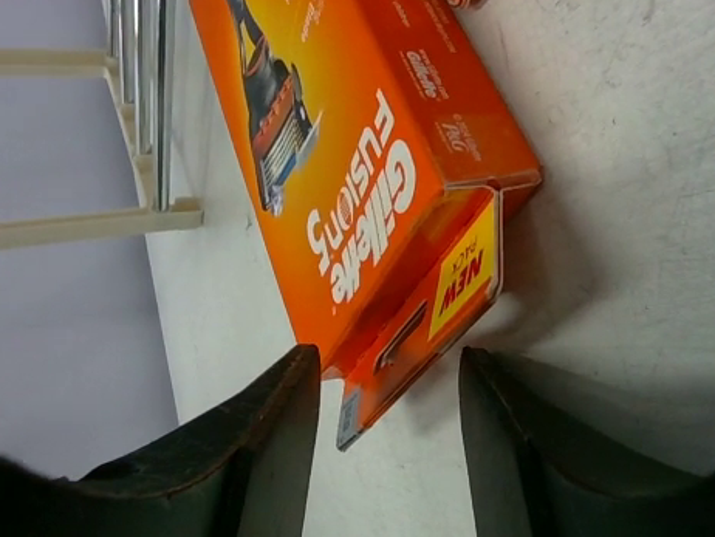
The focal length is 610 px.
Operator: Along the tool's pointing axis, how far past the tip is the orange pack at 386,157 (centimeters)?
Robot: 1.8
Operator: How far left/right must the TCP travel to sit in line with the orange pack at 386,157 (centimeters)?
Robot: right by 0.2
